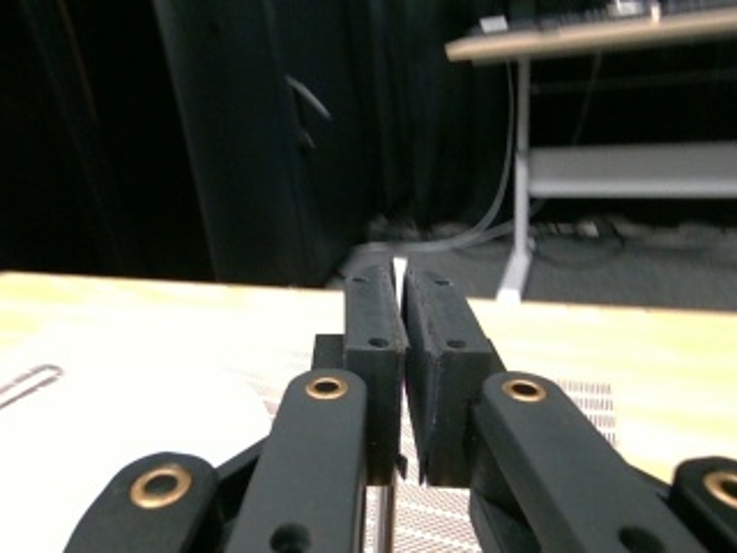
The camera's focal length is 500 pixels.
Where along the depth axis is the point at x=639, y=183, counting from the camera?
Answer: 4.9 feet
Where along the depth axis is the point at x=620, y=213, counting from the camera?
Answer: 6.0 feet
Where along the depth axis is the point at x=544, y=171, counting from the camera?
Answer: 5.1 feet
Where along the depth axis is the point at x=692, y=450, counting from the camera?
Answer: 0.8 feet
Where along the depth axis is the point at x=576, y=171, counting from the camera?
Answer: 5.0 feet
